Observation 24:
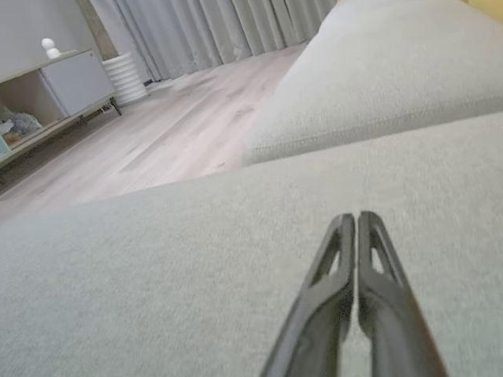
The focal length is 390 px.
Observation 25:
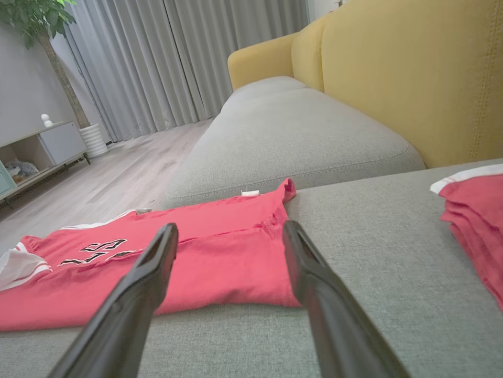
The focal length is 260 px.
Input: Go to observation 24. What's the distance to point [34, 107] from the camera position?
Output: 2.75 metres
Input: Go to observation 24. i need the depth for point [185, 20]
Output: 3.78 metres
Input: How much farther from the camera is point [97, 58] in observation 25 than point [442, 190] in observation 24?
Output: 3.03 metres
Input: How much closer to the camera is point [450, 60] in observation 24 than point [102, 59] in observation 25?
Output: 2.71 metres
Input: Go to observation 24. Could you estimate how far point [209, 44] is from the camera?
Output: 3.83 metres
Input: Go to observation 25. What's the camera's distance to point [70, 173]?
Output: 2.62 metres
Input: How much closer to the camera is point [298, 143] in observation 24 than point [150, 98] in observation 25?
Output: 2.90 metres
